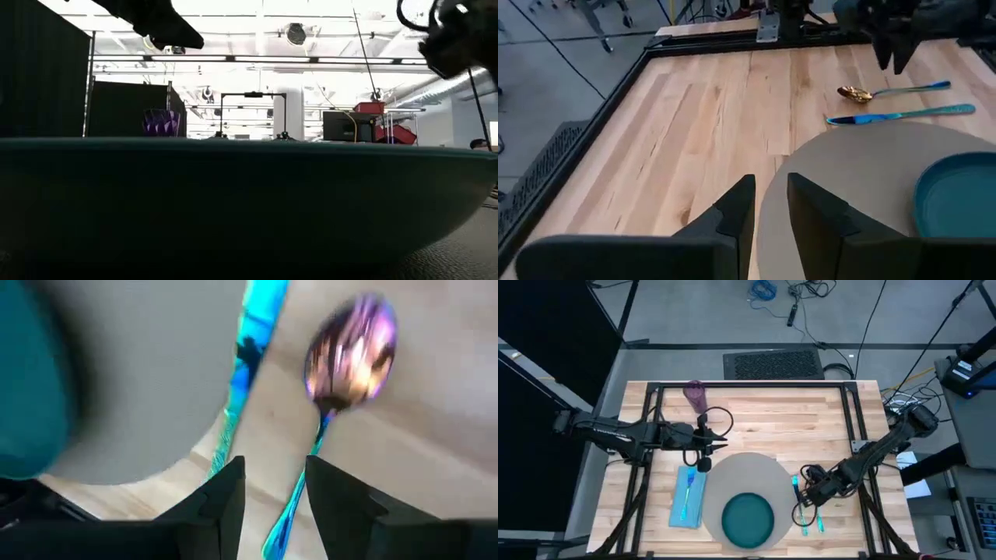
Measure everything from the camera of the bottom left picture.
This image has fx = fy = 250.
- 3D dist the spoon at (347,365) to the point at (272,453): 0.080 m
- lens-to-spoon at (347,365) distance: 0.140 m
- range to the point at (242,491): 0.092 m
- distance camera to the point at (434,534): 0.041 m
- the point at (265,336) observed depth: 0.159 m
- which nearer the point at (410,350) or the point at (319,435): the point at (410,350)
